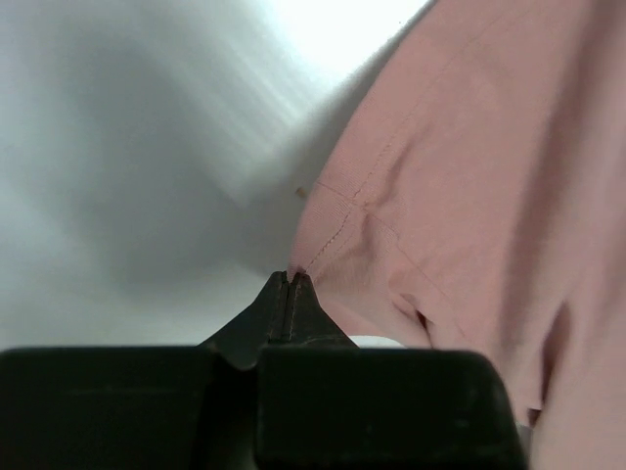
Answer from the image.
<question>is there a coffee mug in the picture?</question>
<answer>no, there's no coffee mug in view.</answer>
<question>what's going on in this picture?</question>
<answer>a black gripper is right at the edge of a piece of pink fabric with stitched seams, lying on a pale, shiny surface.</answer>
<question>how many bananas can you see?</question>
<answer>none at all</answer>
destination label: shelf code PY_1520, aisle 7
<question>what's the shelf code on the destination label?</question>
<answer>the shelf code is PY_1520.</answer>
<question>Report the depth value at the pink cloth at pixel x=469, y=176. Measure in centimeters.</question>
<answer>Depth: 16.0 cm.</answer>
